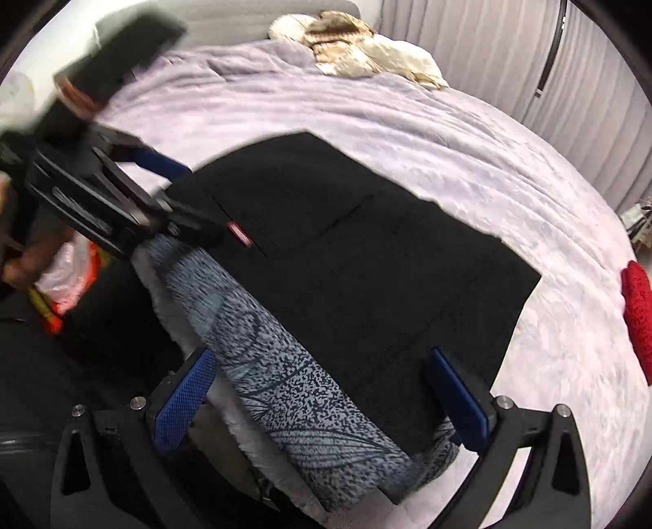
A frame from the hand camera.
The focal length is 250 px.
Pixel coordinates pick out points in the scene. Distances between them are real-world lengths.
line length the spot at (480, 155) to the spot at (291, 179) ... 0.411 m.
measured depth of the spot at (283, 161) ... 0.194 m.
the spot at (291, 179) distance from viewpoint ... 0.179 m.
sensor-to-spot at (322, 212) distance ... 0.163 m.
the spot at (480, 155) depth from viewpoint ... 0.367 m.
the spot at (162, 400) ↔ the spot at (322, 212) distance ... 0.140 m.
the spot at (263, 296)–the spot at (395, 395) distance ... 0.080 m.
the spot at (395, 395) depth (from camera) ... 0.098 m.
